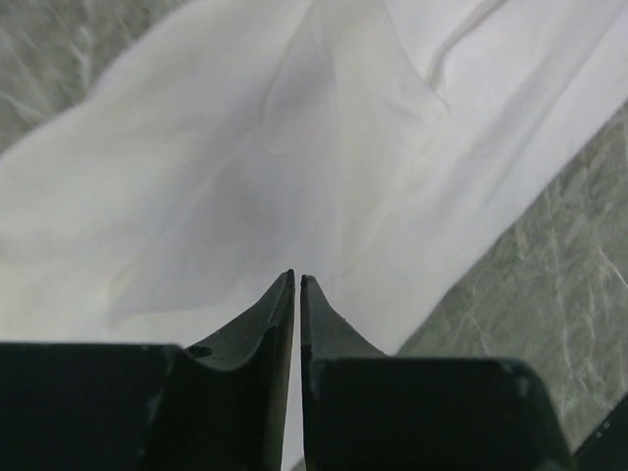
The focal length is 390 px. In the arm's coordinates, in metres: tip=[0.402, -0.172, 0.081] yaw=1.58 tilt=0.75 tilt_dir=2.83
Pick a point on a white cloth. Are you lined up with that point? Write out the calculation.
White cloth: pixel (356, 144)
Spot straight below the gripper: (269, 249)
Offset right in the picture ≈ 0.049 m
Offset up in the picture ≈ 0.058 m
Picture right, in the arm's axes = (cos(yaw), sin(yaw)) = (cos(1.58), sin(1.58)) = (-0.009, 1.000)
Picture up, in the arm's axes = (-sin(yaw), cos(yaw)) = (-1.000, -0.009)
Move = offset right × picture right + offset up × picture up = 0.049 × (-0.009, 1.000) + 0.058 × (-1.000, -0.009) = (-0.058, 0.048) m
New position = tip + move = (0.402, -0.172) + (-0.058, 0.048) = (0.344, -0.124) m
Length of the move = √((-0.058)² + 0.048²) = 0.075 m
Lined up (within 0.02 m)? 0.075 ≥ 0.02, so no
